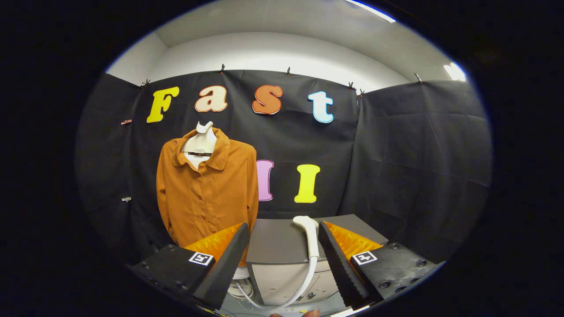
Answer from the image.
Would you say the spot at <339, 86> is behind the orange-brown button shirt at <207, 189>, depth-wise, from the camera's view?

yes

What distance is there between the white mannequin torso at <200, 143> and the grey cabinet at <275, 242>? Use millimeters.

approx. 497 mm

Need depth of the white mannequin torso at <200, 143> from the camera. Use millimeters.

approx. 464 mm

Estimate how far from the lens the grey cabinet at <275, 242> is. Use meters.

approx. 0.449 m

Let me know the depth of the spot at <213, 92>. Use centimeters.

approx. 78.0 cm

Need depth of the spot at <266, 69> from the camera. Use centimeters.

approx. 86.1 cm

